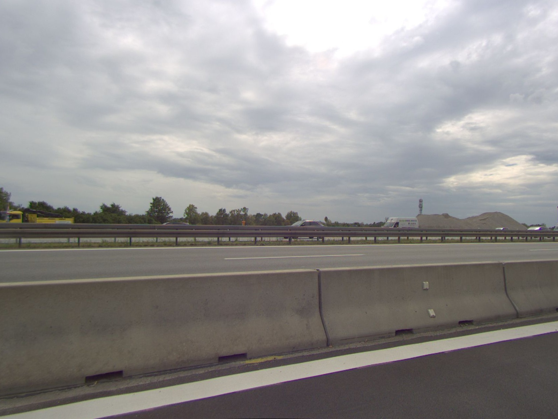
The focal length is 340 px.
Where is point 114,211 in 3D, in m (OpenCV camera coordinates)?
(-33.09, 0.38, 68.47)

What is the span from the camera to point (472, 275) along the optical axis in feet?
17.5

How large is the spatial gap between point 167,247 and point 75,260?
4225 millimetres

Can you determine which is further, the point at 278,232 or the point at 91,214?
the point at 91,214

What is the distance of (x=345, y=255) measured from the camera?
12.9 m

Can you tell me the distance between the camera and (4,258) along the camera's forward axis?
989cm

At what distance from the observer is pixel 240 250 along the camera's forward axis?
13.7 meters

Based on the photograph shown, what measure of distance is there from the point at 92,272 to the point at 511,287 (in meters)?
8.56

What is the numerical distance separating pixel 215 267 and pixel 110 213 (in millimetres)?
61927

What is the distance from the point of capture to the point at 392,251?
49.1 feet

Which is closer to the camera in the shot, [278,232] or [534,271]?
[534,271]

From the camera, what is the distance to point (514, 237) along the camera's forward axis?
93.1 ft

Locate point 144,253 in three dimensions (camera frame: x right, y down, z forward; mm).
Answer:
(-4693, 1465, 11854)

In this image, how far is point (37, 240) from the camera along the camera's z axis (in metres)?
16.4

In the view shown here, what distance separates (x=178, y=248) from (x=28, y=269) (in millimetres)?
5918

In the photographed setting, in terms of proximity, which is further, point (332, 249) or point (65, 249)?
point (332, 249)

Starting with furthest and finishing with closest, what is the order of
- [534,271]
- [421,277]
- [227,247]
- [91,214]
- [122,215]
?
[122,215]
[91,214]
[227,247]
[534,271]
[421,277]

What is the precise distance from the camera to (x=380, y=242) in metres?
19.7

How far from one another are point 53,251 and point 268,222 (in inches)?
460

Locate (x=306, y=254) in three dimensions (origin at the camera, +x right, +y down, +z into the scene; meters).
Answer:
(1.00, 1.59, 12.76)

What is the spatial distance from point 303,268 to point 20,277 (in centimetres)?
664

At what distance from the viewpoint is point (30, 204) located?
5000 cm

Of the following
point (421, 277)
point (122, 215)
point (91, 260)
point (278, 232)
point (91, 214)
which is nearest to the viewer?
point (421, 277)
